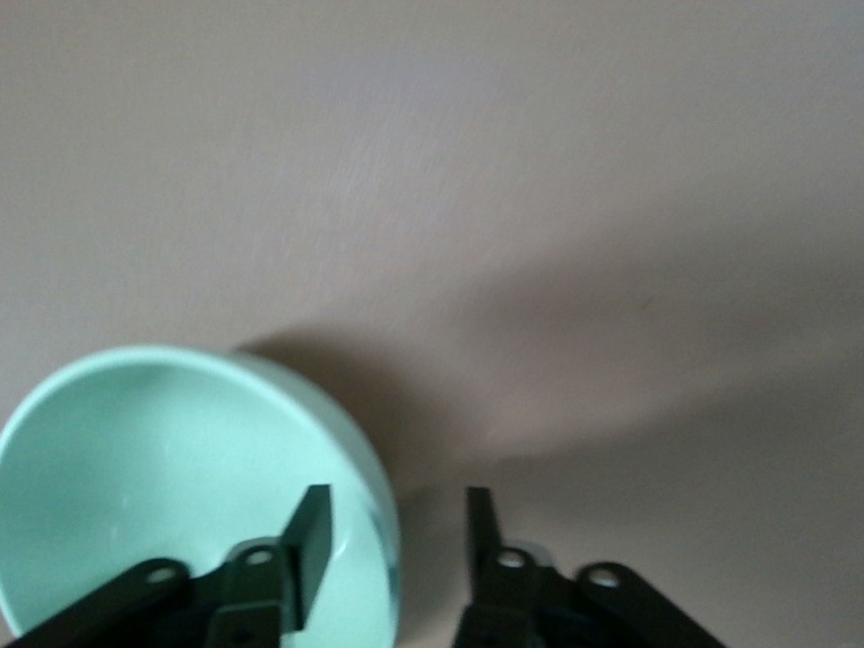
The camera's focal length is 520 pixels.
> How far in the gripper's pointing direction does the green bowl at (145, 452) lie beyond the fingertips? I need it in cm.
Roughly 3.2 centimeters.
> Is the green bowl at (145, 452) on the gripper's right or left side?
That's left.
